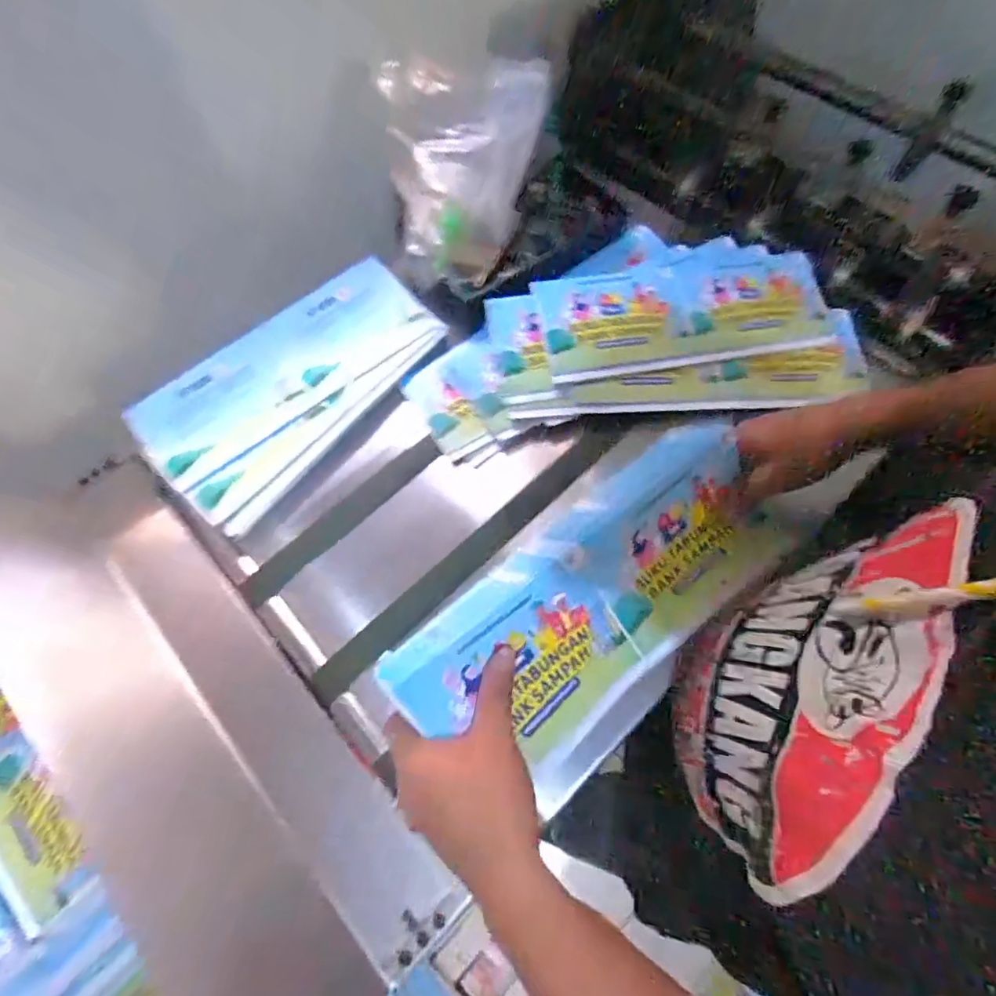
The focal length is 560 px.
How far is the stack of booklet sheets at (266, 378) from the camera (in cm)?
57.9
